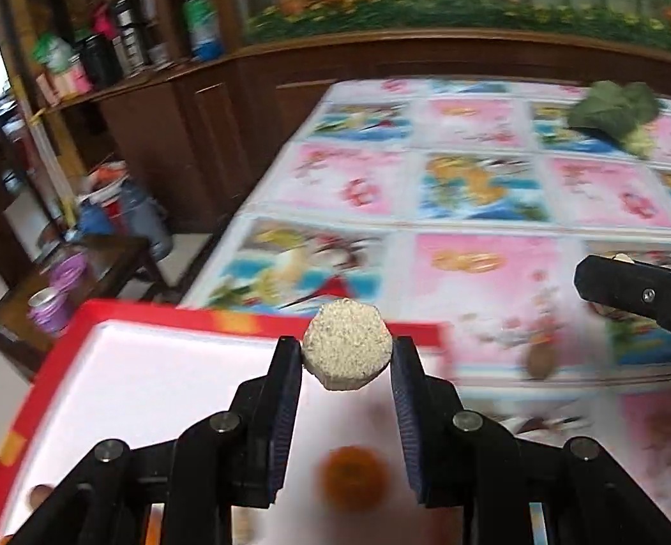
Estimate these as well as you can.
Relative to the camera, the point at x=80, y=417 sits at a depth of 21.9 centimeters.
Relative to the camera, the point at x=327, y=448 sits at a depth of 19.4 centimeters.
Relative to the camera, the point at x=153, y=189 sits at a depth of 159.8 centimeters.
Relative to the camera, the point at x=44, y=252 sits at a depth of 91.7 centimeters.
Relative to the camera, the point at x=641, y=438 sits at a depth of 16.6 centimeters.
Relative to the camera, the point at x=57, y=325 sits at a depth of 44.2 centimeters.
